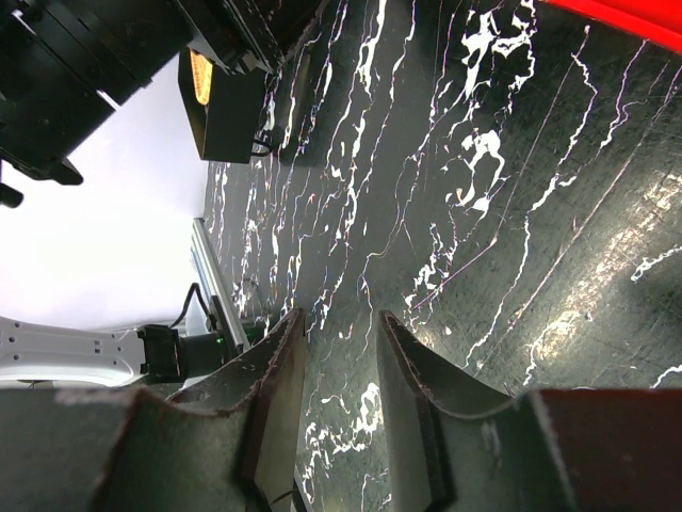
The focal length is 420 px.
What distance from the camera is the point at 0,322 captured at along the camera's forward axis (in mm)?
414

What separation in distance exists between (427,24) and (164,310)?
89.6cm

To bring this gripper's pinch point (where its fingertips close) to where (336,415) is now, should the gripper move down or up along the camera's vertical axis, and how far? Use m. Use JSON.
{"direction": "down", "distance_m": 0.115}

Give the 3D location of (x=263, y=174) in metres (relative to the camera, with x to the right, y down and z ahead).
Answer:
(-0.094, -0.099, 0.481)

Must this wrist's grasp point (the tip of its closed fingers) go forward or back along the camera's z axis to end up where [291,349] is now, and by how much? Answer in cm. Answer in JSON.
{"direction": "back", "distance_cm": 4.6}

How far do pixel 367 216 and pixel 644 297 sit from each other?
0.604 ft

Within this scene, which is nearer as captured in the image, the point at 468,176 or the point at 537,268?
the point at 537,268

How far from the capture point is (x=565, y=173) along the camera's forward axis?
17.3 cm

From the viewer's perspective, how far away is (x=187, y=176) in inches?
30.12

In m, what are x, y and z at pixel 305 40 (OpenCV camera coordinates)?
(-0.036, -0.198, 0.373)

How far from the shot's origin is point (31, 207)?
2.277ft

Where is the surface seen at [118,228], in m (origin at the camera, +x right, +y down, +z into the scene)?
(-0.427, -0.060, 0.782)

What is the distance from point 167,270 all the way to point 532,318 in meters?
0.84

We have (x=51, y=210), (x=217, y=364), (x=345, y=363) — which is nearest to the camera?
(x=345, y=363)

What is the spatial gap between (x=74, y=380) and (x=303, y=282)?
36.6 centimetres

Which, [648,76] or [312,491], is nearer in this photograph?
[648,76]

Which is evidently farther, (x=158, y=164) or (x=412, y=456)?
(x=158, y=164)

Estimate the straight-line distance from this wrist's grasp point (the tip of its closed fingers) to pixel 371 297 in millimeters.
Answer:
156

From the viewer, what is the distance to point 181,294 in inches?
37.36

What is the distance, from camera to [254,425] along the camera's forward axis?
63 mm

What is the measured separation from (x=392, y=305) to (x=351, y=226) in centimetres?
7.4

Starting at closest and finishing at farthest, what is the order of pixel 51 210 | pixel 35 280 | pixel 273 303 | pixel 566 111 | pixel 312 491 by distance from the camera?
pixel 566 111 → pixel 312 491 → pixel 273 303 → pixel 51 210 → pixel 35 280

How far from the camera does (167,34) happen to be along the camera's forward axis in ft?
0.66

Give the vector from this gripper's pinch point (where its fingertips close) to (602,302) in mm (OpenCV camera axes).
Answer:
(103, -3, 14)

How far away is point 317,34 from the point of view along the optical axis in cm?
35.2

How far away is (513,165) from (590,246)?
52 millimetres

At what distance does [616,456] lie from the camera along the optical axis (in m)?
0.03
